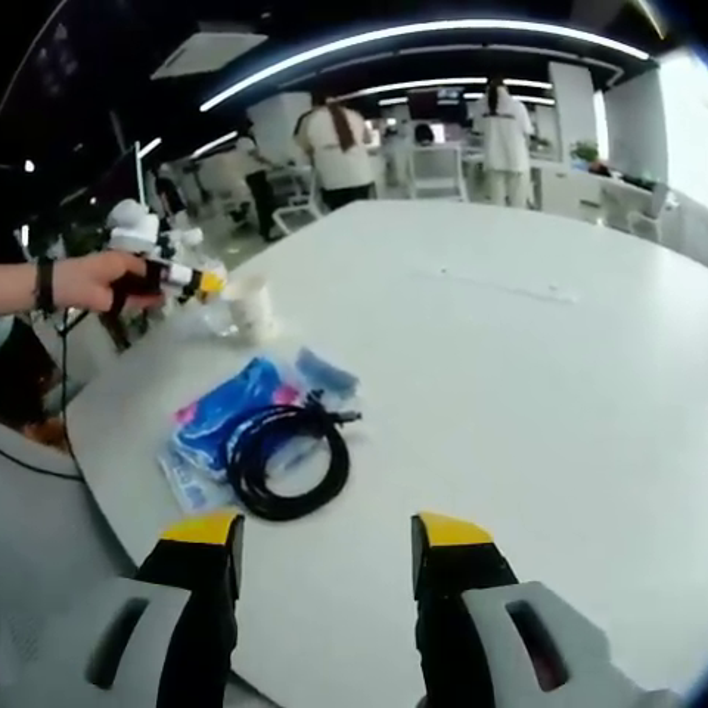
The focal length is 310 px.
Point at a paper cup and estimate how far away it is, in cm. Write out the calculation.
Location: (248, 301)
Opposite edges: (231, 315), (270, 304)
Size in the image = sqrt((270 - 231)^2 + (315 - 304)^2) = 41 px
Physical size: about 5.6 cm
Distance = focal length * physical size / size in the image = 310 * 5.6 / 41 = 42.3 cm
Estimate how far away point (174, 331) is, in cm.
55.8
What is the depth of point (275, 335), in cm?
45.3
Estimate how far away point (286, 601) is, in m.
0.180
